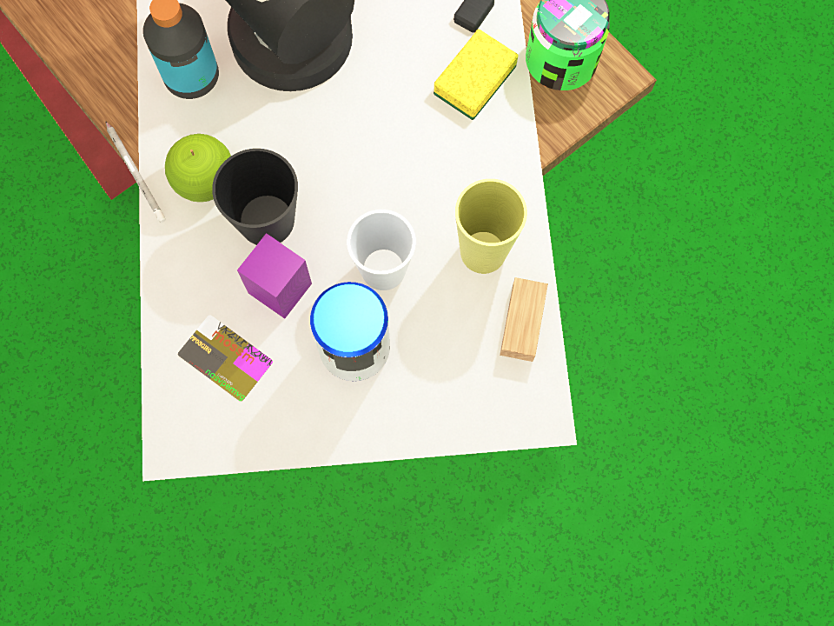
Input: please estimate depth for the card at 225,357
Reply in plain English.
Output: Looking through the camera, the card at 225,357 is about 1103 millimetres away.
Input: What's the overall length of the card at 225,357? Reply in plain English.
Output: The estimated length of the card at 225,357 is 85 millimetres.
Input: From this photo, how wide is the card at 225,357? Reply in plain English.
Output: The physical width of the card at 225,357 comes out to 53 millimetres.
